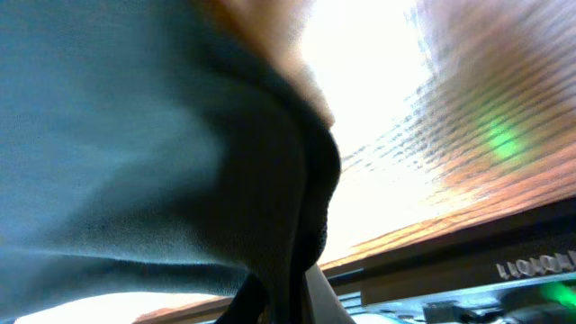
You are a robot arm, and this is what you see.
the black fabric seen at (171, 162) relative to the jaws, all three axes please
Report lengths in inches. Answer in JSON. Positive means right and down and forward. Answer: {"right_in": -1.7, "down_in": -1.0, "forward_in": 1.0}
